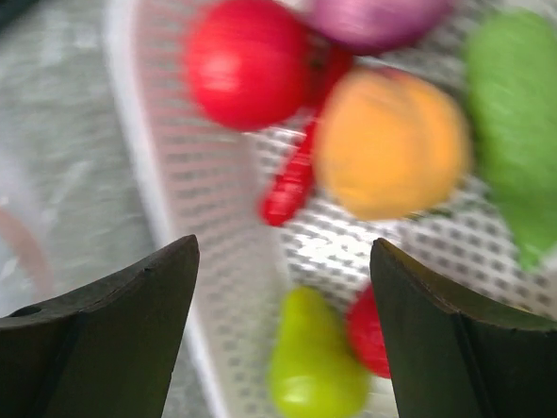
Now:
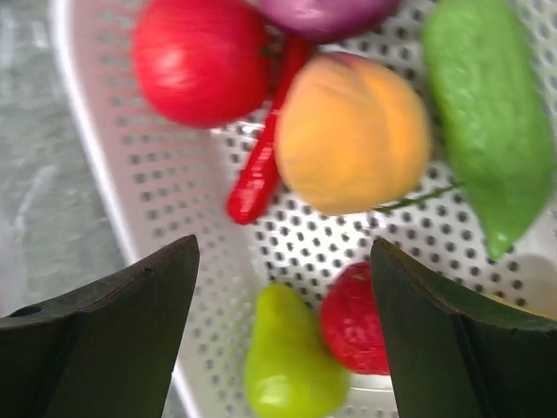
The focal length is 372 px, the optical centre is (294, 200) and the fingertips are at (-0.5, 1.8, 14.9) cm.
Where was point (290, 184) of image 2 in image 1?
[325, 189]
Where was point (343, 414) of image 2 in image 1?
out of view
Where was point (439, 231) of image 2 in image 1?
[467, 242]
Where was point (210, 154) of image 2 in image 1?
[245, 157]
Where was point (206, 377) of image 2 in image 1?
[231, 374]
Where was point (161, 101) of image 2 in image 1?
[207, 103]
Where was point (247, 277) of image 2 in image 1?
[274, 279]
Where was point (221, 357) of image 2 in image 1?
[247, 355]
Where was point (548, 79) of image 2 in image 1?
out of view
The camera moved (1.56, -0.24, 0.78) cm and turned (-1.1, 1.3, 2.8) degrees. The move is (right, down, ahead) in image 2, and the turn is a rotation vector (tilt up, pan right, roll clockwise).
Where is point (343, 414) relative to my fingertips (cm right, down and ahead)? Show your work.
Match in image 1: out of view, so can't triangulate
Estimated depth ≈ 26.3 cm
Right of the camera ≈ 3.5 cm
Down from the camera ≈ 15.3 cm
From the fingertips = (right, down, depth) − fingertips = (3.5, 15.3, 26.3) − (-0.5, 1.8, 14.9) = (4.0, 13.5, 11.4) cm
If I closed now, would that point be between the fingertips? no
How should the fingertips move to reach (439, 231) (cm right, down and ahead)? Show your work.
Match in image 1: (467, 242)
Lens distortion: small
Corrected for the turn = (467, 242) rotated by (1.1, -1.3, -2.8) degrees = (458, 226)
Shift in x = 458 − 439 = 19 px
Pixels from centre = 458 − 294 = 164 px
Depth = (focal length × move right − pixels from centre × move ahead) ÷ shift = (372 × 1.56 − 164 × 0.78) ÷ 19 = (580.32 − 127.92) ÷ 19 = 452.4 ÷ 19 = 23.8 cm
Right of the camera = (x − centre x) × depth ÷ focal length = (439 − 294) × 23.8 ÷ 372 = 9.3 cm
Down from the camera = (y − centre y) × depth ÷ focal length = (231 − 200) × 23.8 ÷ 372 = 2.0 cm
From the fingertips = (right, down, depth) − fingertips = (9.3, 2.0, 23.8) − (-0.5, 1.8, 14.9) = (9.8, 0.2, 8.9) cm
If I closed now, would that point be between the fingertips? no
